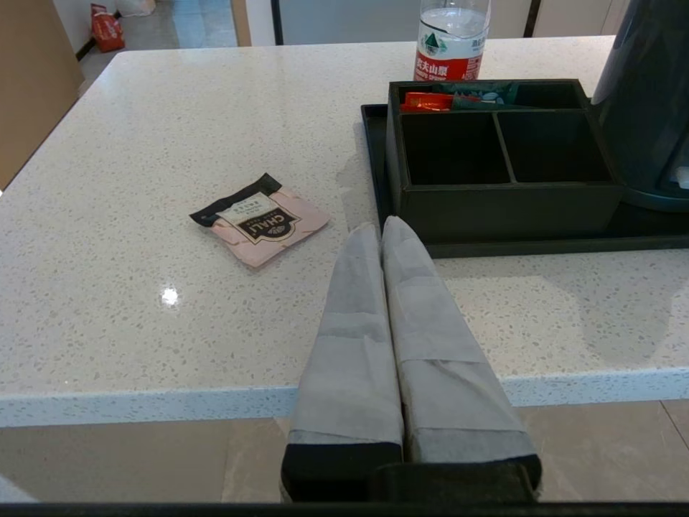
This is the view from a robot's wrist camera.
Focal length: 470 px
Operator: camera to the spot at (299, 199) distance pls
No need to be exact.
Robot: ~42 cm
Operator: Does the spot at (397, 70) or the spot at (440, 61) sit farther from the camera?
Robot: the spot at (397, 70)
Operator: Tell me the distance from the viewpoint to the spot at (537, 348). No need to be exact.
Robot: ~31 cm
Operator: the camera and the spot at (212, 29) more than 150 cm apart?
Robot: yes
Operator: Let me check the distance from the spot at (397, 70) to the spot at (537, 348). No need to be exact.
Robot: ~42 cm
